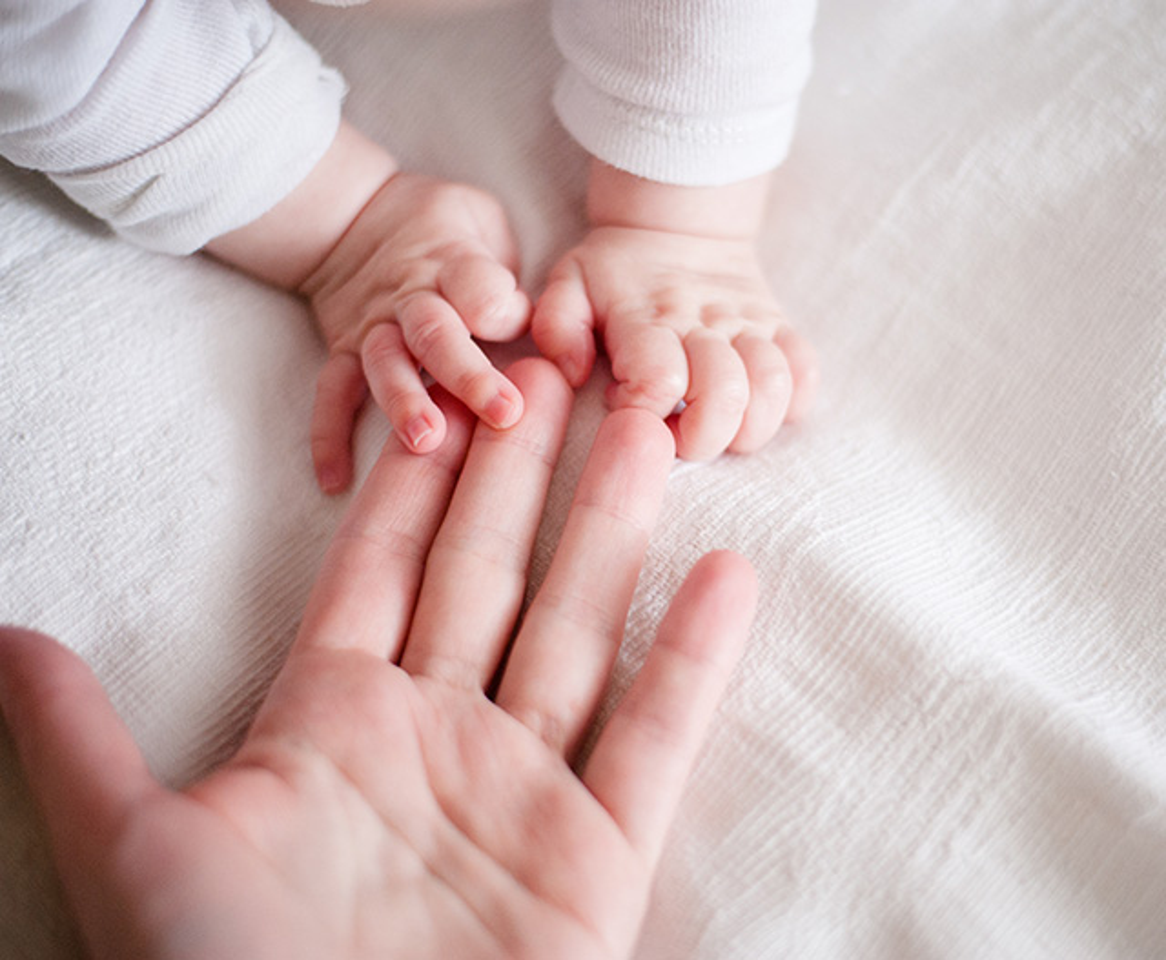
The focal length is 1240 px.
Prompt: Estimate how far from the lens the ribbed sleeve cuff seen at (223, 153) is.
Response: approximately 26.3 centimeters

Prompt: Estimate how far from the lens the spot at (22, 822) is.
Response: approximately 21.2 centimeters

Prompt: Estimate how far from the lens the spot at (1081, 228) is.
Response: approximately 27.3 centimeters

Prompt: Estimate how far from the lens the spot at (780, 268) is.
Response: approximately 29.3 centimeters

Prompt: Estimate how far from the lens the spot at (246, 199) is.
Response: approximately 26.9 centimeters

